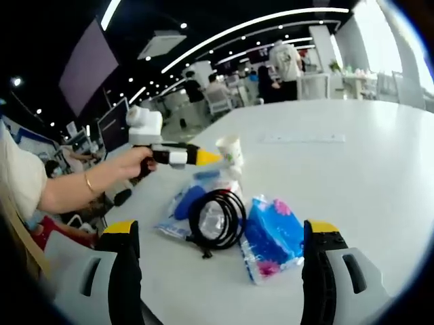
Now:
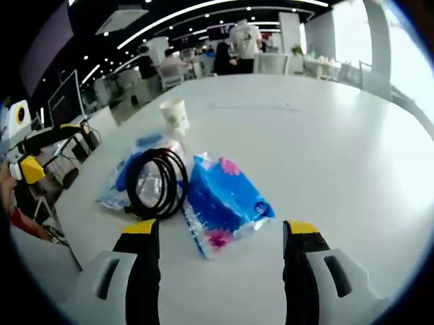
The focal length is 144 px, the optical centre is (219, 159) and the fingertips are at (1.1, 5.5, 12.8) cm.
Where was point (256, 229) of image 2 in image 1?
[298, 264]
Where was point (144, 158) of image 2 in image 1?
[207, 197]
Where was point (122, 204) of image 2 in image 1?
[182, 233]
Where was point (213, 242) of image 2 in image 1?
[263, 271]
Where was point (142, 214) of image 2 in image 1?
[201, 244]
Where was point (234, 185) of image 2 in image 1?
[285, 224]
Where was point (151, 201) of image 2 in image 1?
[212, 234]
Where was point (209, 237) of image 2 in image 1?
[259, 267]
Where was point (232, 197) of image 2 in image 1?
[282, 236]
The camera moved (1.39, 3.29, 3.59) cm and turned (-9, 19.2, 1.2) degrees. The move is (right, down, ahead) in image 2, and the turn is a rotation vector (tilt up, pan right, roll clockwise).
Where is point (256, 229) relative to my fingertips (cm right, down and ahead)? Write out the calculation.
Match in image 1: (298, 264)
Lens distortion: too large to triangulate
Depth by eye ≈ 14.7 cm
Right of the camera ≈ 4.2 cm
Down from the camera ≈ 8.0 cm
Offset = (right, down, depth) - fingertips = (4.2, 8.0, 14.7) - (1.1, 5.5, 12.8) = (3.1, 2.5, 1.9) cm
If I closed now, would that point be between the fingertips? no
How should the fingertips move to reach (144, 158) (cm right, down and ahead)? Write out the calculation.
Match in image 1: (207, 197)
Lens distortion: too large to triangulate
Depth by eye ≈ 20.0 cm
Right of the camera ≈ -11.7 cm
Down from the camera ≈ -0.2 cm
Offset = (right, down, depth) - fingertips = (-11.7, -0.2, 20.0) - (1.1, 5.5, 12.8) = (-12.8, -5.7, 7.2) cm
If I closed now, would that point be between the fingertips? no
